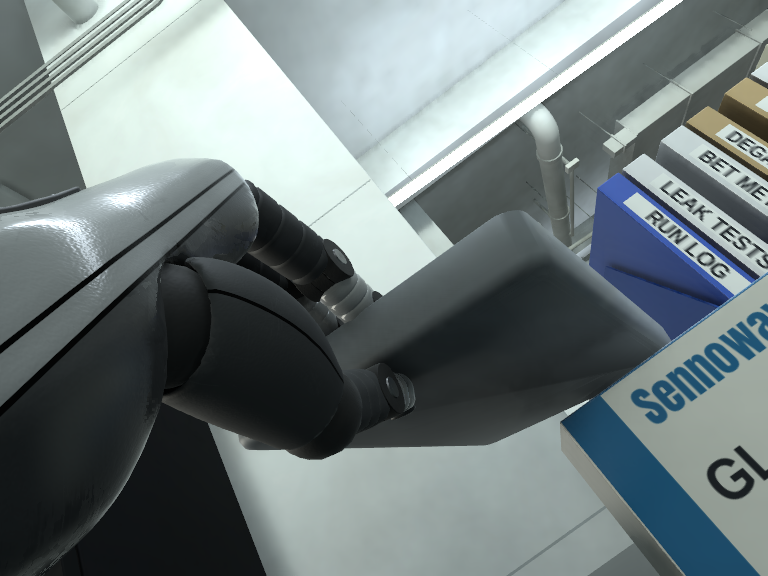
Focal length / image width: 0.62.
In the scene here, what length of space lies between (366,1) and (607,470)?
12.135ft

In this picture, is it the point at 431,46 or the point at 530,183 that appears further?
the point at 530,183

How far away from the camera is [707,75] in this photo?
5.329 m

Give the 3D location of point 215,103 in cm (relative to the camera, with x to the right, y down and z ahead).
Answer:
(-53.8, -58.9, 154.5)

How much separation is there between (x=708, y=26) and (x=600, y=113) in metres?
1.549

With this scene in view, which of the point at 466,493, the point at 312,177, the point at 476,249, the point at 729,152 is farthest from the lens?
the point at 312,177

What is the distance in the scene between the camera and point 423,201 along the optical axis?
527.0 centimetres

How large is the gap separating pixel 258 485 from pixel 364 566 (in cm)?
27.6

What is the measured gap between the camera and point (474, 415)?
255mm

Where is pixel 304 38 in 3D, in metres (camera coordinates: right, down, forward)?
(-0.533, -1.672, 3.240)

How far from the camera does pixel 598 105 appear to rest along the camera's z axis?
5.690m

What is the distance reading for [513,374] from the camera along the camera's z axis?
0.696 ft

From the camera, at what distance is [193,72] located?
5.411ft

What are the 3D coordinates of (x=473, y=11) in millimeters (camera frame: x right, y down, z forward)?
(702, -2169, 3793)

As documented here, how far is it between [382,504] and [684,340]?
833mm

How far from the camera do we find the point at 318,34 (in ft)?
10.730

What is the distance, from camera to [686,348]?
0.607ft

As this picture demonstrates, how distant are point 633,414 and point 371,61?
388.2 cm

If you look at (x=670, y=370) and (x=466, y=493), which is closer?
(x=670, y=370)

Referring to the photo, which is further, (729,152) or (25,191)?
(25,191)

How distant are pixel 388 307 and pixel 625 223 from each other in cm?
50.8

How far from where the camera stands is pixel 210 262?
8.8 cm

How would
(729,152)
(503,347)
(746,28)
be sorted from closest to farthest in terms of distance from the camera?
(503,347)
(729,152)
(746,28)
